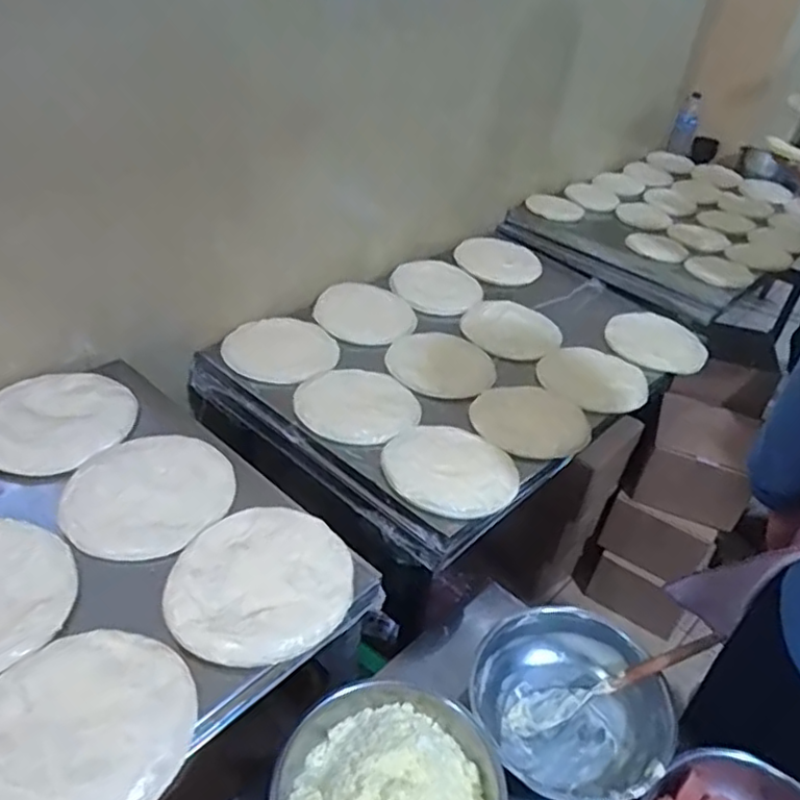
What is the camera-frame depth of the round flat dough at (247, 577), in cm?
78.4
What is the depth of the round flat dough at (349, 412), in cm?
115.6
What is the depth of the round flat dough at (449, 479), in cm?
102.9
